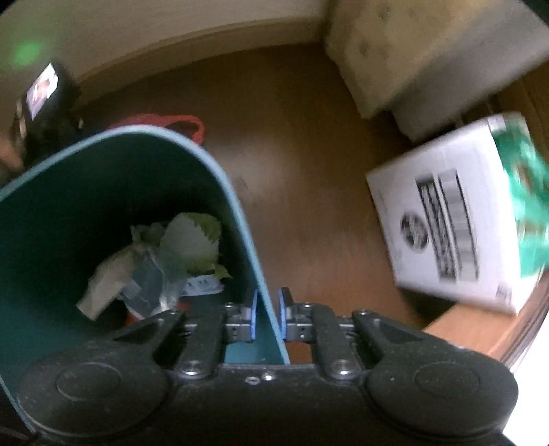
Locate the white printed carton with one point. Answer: <446, 220>
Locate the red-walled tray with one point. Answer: not in frame
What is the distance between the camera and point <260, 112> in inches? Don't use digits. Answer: fifteen inches
